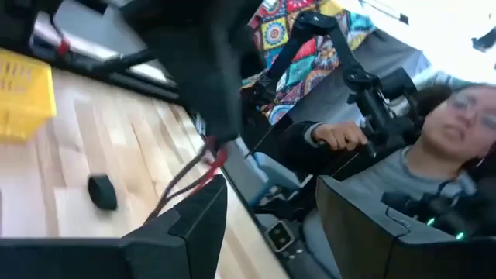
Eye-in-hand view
If the robot turned its wrist camera as little as possible so that the yellow basket at [26, 85] ended up dead centre, would it turn left or right?
Answer: left
Which way must the camera pan, right or left, for the small black block at [101, 187] to leave the frame without ever passing the middle?
Answer: right
